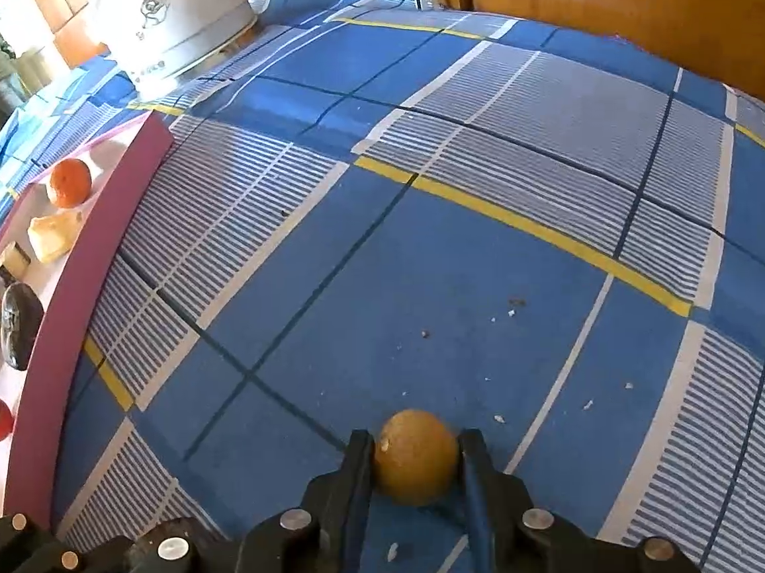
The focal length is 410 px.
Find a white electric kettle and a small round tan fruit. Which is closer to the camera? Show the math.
White electric kettle: at (175, 40), depth ≈ 24.4 cm
Small round tan fruit: at (414, 457), depth ≈ 10.5 cm
Comparison: 10.5 < 24.4
Answer: small round tan fruit
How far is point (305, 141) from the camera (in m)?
0.198
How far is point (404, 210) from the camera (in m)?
0.168
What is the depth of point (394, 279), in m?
0.154
